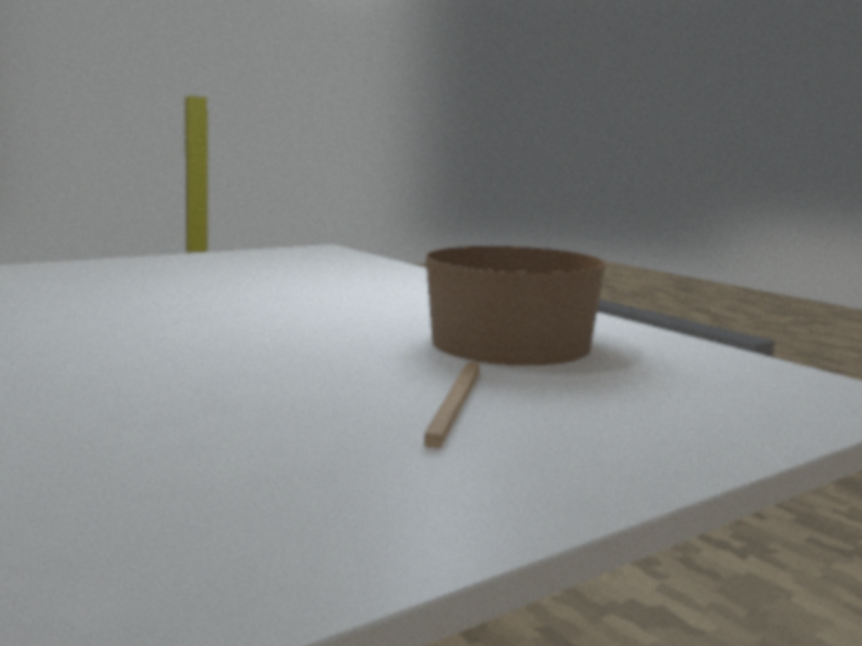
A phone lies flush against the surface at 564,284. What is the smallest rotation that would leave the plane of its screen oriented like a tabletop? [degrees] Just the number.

85

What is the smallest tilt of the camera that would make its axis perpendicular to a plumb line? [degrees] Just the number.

13

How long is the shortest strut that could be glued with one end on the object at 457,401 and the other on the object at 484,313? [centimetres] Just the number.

4.8

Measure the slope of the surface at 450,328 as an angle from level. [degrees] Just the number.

84

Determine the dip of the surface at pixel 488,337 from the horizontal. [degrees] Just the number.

84

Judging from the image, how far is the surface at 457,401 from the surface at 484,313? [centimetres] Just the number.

19.9

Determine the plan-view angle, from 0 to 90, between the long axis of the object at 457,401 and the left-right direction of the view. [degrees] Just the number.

79

